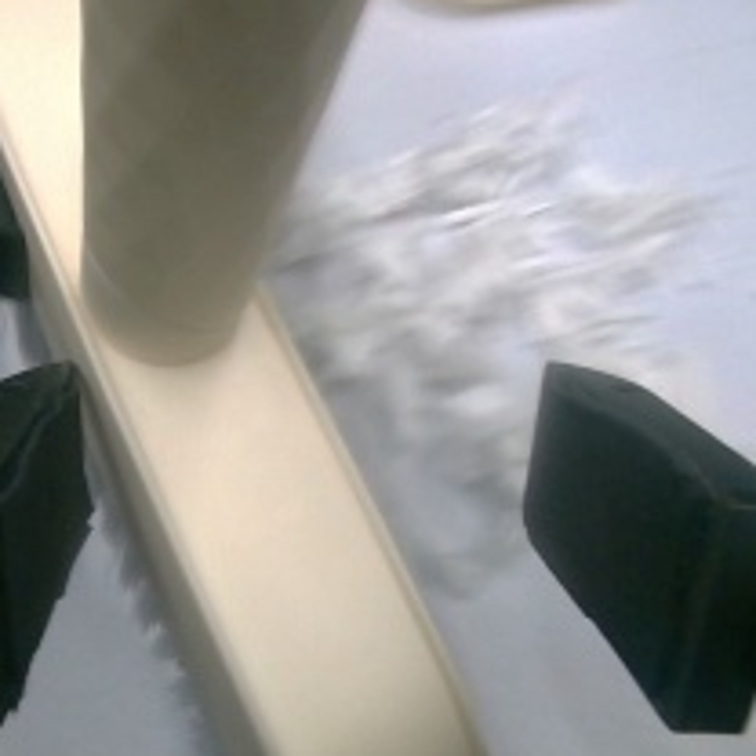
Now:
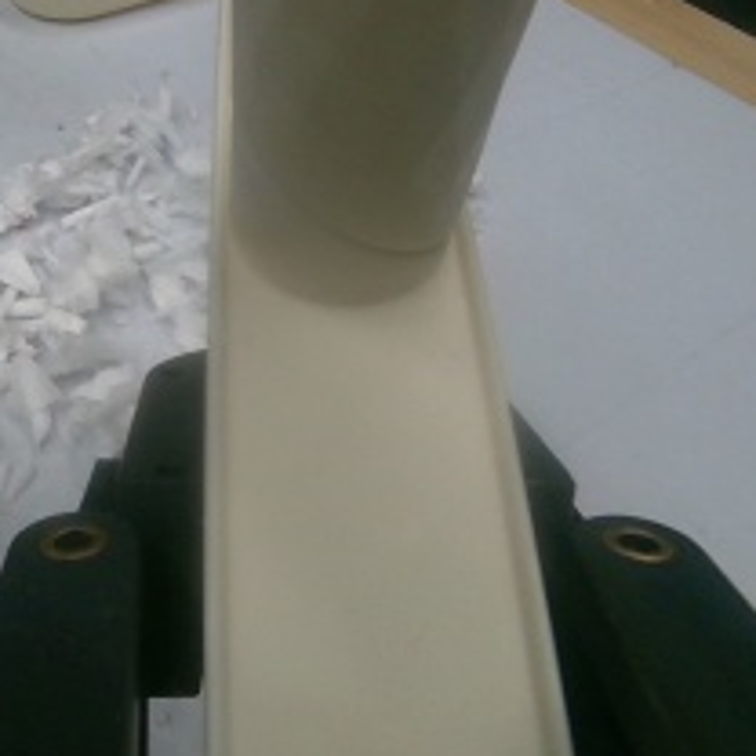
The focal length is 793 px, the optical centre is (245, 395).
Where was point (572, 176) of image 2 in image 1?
out of view
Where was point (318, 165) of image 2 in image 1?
moved
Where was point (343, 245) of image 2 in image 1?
moved
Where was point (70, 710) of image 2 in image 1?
on the gripper
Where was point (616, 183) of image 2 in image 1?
out of view
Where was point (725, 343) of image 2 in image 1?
out of view
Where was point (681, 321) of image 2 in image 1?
out of view
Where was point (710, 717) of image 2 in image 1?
on the gripper
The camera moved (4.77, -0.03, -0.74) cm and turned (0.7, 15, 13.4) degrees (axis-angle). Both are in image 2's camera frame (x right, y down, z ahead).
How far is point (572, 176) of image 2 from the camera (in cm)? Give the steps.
Same point in image 1: out of view, so can't triangulate
Estimated depth ≈ 32.2 cm
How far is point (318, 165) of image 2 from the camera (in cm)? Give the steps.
Same point in image 1: it moved, so can't triangulate
Estimated depth ≈ 9.0 cm
